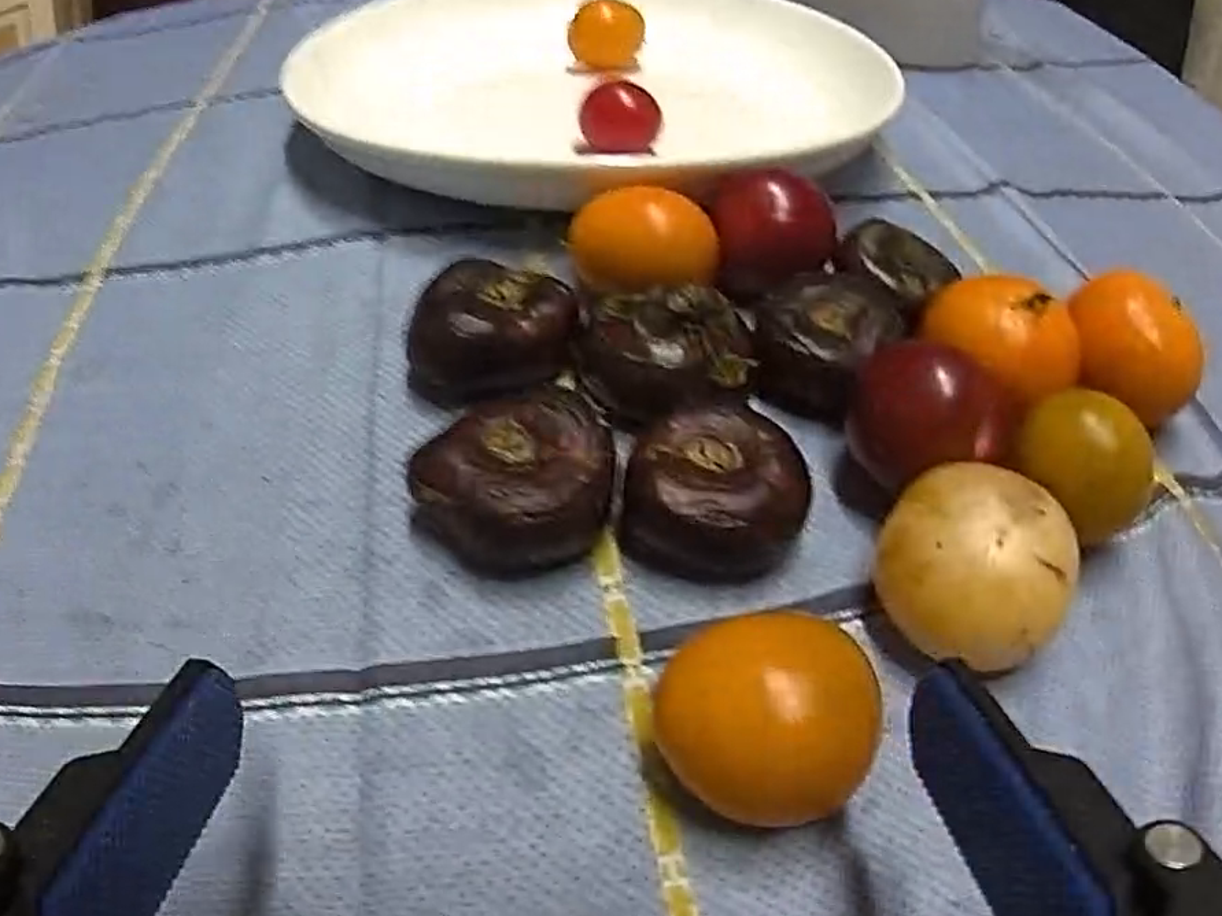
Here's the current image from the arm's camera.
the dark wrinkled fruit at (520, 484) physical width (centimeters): 4.2
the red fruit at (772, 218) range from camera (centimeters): 22.8
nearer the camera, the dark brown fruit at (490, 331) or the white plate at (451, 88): dark brown fruit
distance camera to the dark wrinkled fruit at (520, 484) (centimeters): 16.9
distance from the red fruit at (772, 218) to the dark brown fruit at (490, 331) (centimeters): 8.8
